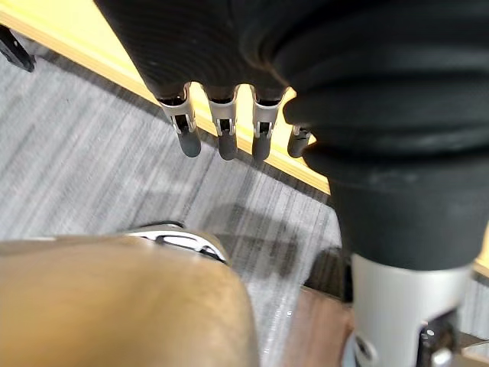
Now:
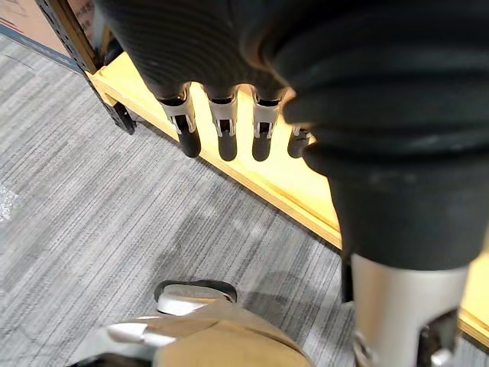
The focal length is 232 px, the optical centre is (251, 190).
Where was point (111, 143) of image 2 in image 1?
[8, 84]
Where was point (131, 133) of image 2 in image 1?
[30, 70]
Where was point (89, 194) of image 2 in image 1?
out of view
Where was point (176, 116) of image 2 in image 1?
on the gripper
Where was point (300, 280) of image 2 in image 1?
[247, 210]
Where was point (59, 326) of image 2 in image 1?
out of view
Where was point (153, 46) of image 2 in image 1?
on the gripper
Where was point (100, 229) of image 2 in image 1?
[14, 185]
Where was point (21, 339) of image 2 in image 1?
out of view
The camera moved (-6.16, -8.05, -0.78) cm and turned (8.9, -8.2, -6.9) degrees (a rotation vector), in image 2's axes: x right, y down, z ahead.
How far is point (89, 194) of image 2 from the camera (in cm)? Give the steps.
In image 1: out of view, so can't triangulate
Estimated depth ≈ 58.2 cm
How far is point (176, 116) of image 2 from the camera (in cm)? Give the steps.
In image 1: it moves with the camera, so can't triangulate
Estimated depth ≈ 12.6 cm
